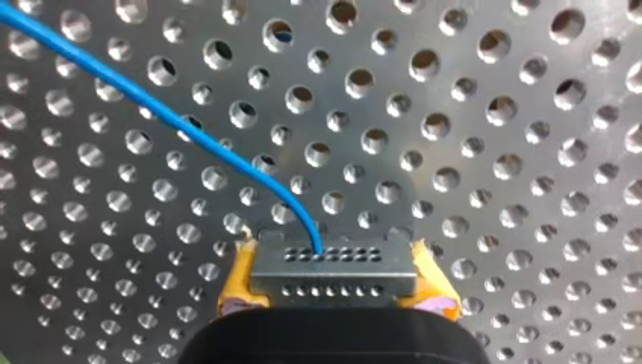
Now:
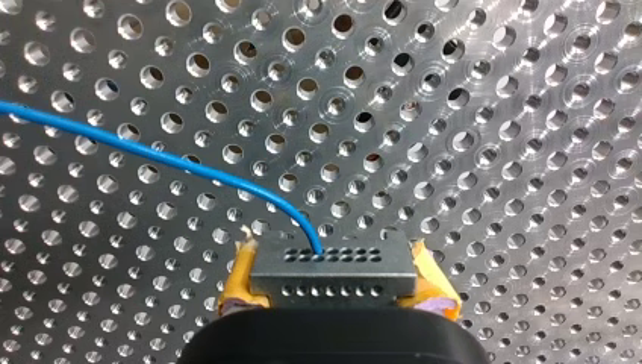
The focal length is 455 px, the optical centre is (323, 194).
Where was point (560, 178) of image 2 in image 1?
out of view
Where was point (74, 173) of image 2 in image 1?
[333, 126]
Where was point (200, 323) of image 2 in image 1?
hidden
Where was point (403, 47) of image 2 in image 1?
out of view
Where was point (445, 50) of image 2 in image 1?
out of view
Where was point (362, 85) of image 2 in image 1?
out of view
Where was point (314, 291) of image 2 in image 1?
moved
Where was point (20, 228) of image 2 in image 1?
[245, 200]
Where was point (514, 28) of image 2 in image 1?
out of view
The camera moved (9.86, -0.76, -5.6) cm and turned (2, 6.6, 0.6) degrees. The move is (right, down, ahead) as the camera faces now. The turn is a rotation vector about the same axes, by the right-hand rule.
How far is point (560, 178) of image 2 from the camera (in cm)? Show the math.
Same point in image 1: out of view, so can't triangulate
Depth by eye ≈ 21.2 cm
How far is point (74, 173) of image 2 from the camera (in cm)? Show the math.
Same point in image 1: (333, 126)
Lens distortion: small
With the camera's turn undone = (333, 126) rotated by (-2, -6.6, -0.6) degrees = (280, 142)
Shift in x = 280 - 74 = 206 px
Pixels from centre = 280 - 323 = -43 px
Depth = (focal length · move right - pixels from centre · move ahead) / shift = (455 · 9.86 - (-43) · (-5.6)) / 206 = (4486.3 - 240.8) / 206 = 4245.5 / 206 = 20.6 cm
